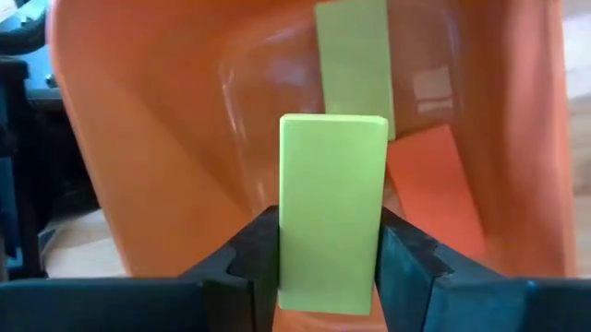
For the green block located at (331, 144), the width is 1 inch.
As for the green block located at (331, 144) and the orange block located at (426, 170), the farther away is the orange block.
